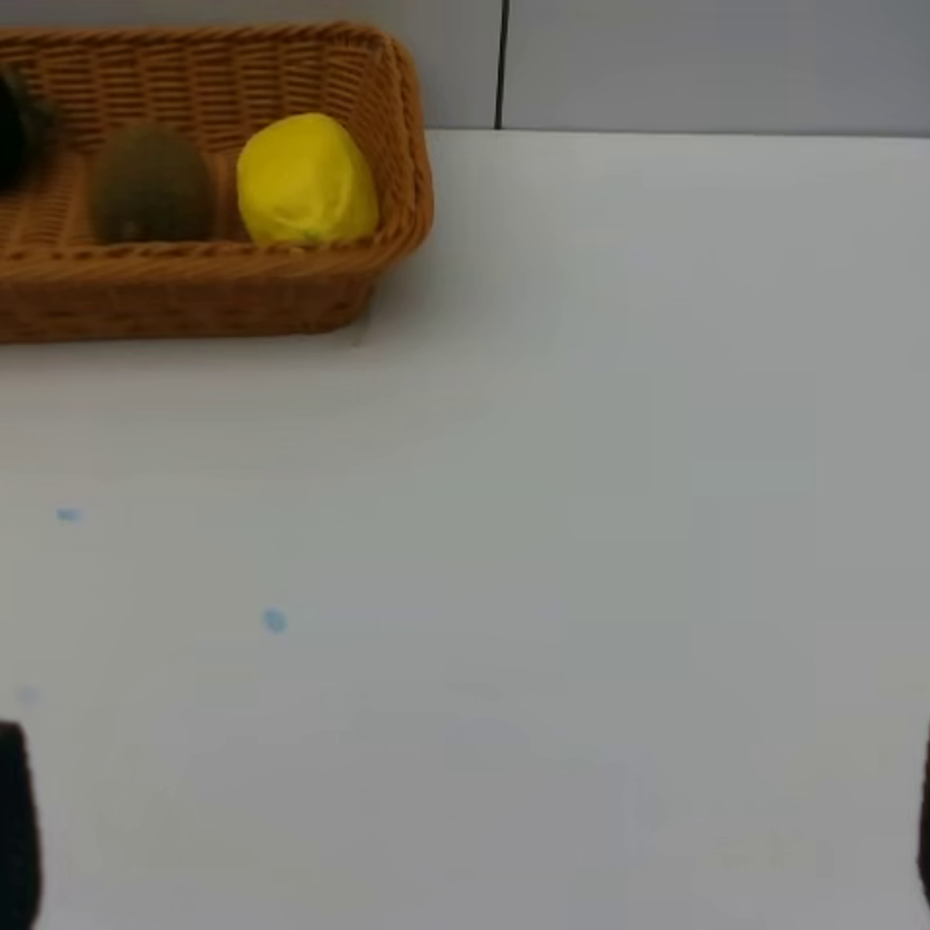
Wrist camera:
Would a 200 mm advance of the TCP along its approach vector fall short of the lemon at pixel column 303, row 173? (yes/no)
yes
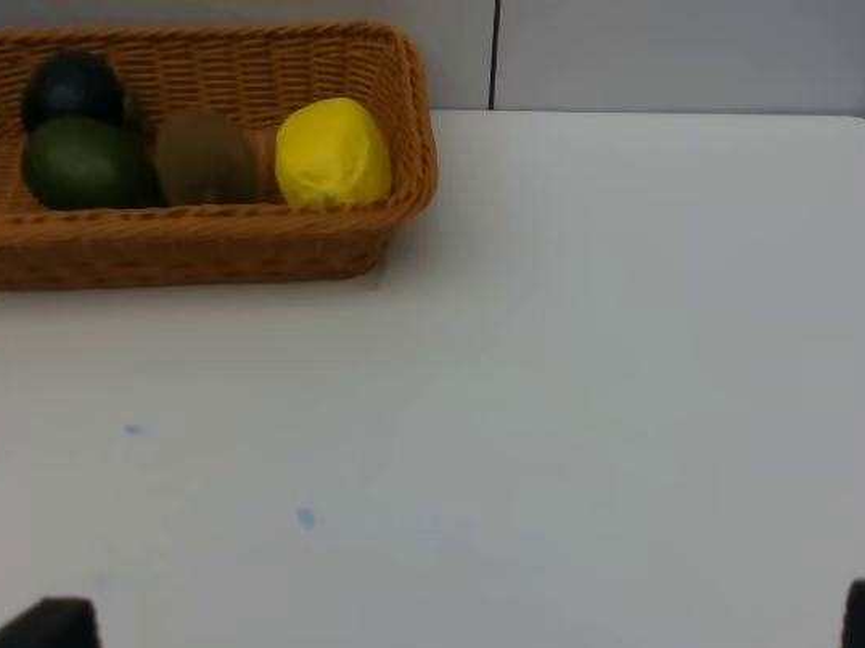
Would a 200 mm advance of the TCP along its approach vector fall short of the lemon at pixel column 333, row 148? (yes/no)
yes
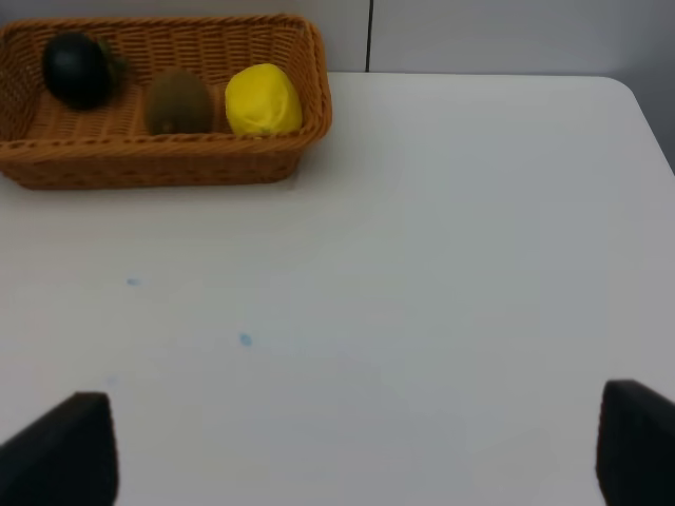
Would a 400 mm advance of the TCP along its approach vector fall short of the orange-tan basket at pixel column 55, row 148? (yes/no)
no
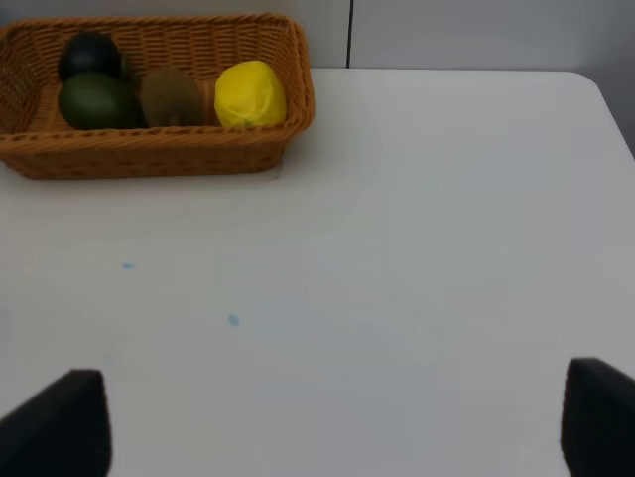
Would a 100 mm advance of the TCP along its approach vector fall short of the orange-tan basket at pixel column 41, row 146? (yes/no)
yes
